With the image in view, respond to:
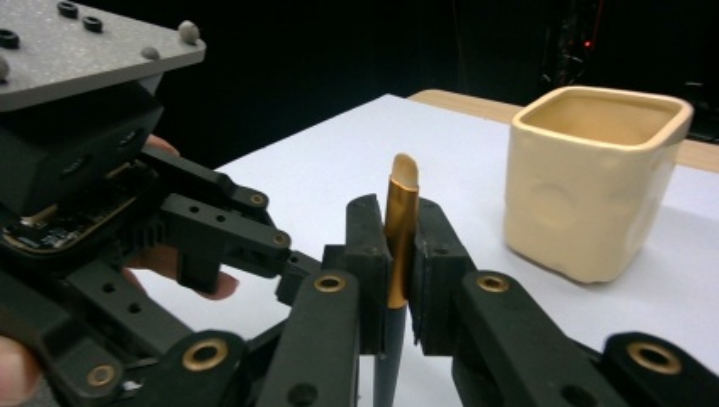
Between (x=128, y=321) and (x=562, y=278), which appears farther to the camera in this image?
(x=562, y=278)

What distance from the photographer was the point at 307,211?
0.39 m

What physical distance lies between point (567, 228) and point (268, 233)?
19.3 centimetres

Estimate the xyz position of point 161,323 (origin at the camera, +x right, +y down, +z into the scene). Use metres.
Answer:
(-0.055, 0.033, 0.102)

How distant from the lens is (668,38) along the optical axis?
1.58 meters

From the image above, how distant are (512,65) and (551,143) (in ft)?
4.96

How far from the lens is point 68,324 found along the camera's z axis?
93mm

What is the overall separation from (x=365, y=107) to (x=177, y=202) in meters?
0.51

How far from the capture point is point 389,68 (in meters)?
1.66

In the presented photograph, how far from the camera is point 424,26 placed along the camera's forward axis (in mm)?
1469

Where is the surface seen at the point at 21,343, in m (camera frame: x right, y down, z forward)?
(-0.084, 0.035, 0.091)

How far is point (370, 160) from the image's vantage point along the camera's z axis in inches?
18.36

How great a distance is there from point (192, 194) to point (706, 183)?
41.3cm

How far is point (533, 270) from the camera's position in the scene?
27.8cm

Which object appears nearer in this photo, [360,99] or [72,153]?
[72,153]

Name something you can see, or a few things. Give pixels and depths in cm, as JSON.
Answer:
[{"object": "brush", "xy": [401, 223], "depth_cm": 8.3}]

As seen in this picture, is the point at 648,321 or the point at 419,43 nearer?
the point at 648,321

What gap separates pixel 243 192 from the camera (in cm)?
15.3
